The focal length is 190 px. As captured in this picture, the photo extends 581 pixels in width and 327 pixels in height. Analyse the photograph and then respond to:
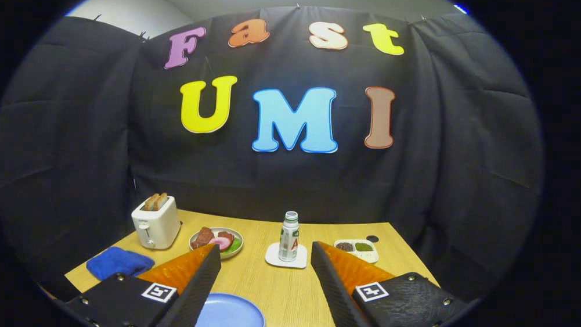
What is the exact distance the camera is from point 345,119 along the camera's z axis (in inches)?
31.49

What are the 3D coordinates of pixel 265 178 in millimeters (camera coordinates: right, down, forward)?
(-115, 77, 875)

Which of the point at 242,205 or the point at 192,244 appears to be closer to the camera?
the point at 192,244

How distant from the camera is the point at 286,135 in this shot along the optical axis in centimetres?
83.5

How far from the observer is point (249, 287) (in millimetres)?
381

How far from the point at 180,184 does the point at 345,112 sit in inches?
37.75

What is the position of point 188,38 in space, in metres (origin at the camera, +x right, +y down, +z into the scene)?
(-0.603, -0.931, 0.813)

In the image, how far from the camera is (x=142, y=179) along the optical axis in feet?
3.180

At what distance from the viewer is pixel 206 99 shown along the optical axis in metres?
0.859

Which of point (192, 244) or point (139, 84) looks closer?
point (192, 244)

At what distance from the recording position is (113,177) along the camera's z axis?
789 millimetres

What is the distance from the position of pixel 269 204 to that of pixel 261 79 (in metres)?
0.689

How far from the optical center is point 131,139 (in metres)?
0.928

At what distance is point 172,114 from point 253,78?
1.657ft

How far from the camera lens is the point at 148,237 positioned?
454 mm

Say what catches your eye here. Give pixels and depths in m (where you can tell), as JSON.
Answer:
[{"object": "deeper blue cloth", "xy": [118, 262]}, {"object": "white-capped bottle", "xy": [289, 236], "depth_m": 0.513}, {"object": "plain blue plate", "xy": [228, 320]}]

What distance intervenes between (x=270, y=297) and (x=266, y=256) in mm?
188

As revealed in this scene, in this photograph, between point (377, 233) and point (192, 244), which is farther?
point (377, 233)
